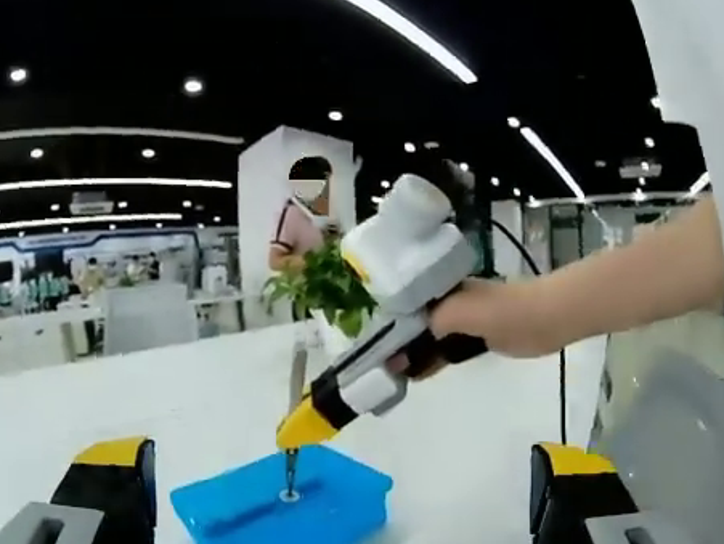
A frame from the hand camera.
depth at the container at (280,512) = 26.4 centimetres
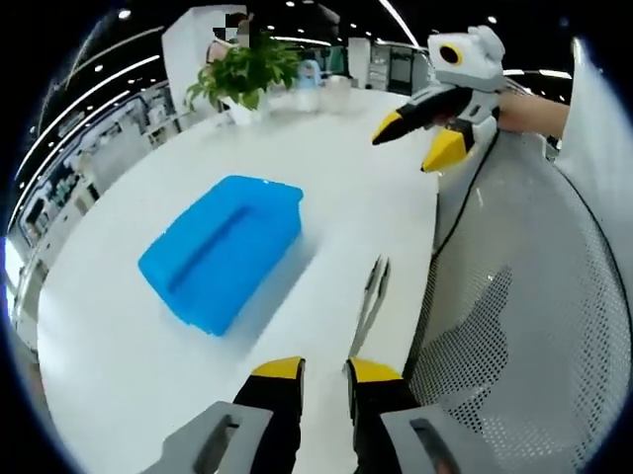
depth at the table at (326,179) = 31.9 centimetres
